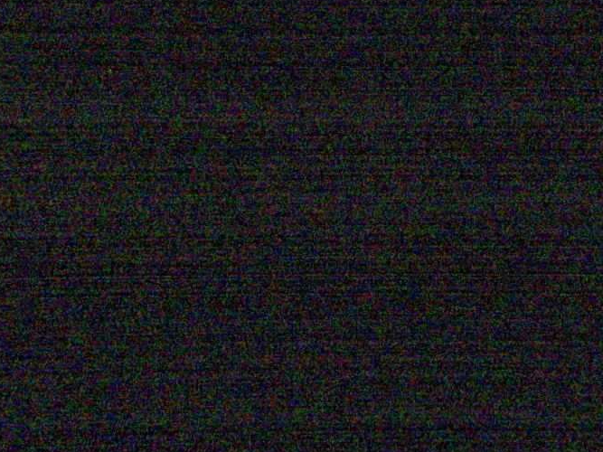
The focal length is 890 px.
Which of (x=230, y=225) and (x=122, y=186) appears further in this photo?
(x=122, y=186)

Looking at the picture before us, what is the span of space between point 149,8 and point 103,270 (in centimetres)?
1813

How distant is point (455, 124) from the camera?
19.3 meters

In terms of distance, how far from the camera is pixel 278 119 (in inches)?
877

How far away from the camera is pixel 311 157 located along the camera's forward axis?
20.0 meters

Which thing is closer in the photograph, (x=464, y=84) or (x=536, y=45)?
(x=536, y=45)

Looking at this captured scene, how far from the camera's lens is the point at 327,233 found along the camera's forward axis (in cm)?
1307

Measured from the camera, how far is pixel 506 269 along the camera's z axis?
9.60m

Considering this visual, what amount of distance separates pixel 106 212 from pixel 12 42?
1382 cm

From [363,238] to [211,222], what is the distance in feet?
10.6

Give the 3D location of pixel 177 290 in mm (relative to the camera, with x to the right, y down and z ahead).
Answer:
(-1132, 566, 8740)

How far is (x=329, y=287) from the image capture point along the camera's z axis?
8.66 meters

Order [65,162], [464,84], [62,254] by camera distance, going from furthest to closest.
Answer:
[65,162] > [464,84] > [62,254]

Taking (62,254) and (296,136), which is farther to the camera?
(296,136)

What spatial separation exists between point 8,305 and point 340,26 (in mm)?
16080

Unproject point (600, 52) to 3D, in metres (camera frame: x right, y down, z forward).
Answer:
(6.21, -3.41, 17.57)

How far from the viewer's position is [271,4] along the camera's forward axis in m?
23.2

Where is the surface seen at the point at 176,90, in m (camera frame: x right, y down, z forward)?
(-3.28, -3.50, 24.22)

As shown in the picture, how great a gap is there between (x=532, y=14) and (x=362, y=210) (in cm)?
730

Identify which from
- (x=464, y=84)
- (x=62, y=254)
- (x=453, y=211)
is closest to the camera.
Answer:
(x=62, y=254)

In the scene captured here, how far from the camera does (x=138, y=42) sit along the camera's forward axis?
83.2 ft

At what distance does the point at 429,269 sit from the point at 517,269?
3.18 feet

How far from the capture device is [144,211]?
17.1 meters
